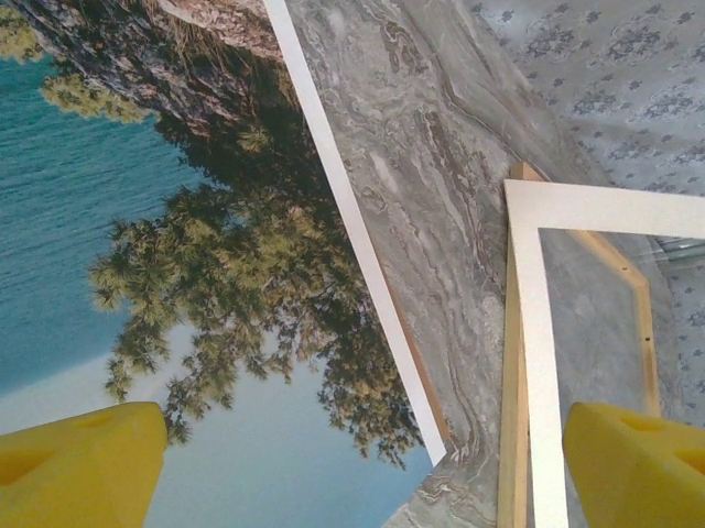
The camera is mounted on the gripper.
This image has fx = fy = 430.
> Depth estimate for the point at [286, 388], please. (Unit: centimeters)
21.9 cm
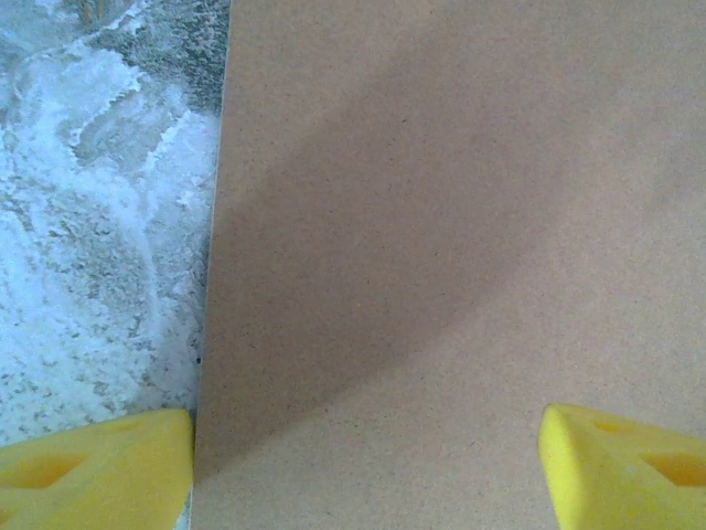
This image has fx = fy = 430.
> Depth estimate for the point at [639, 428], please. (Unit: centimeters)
7.6 cm
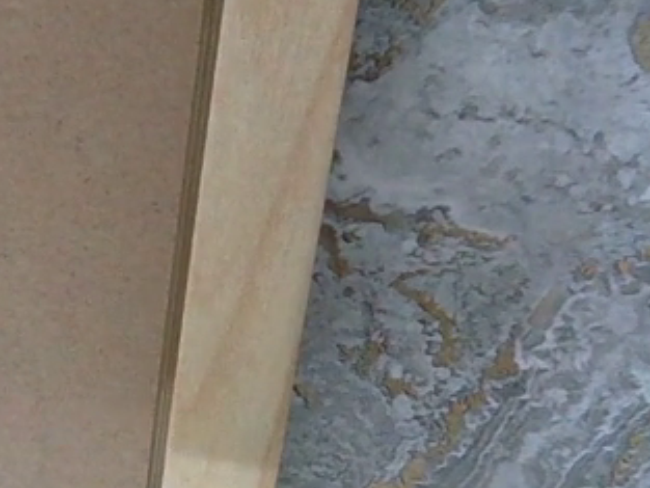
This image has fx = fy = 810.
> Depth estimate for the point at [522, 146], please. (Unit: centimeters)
11.1 cm
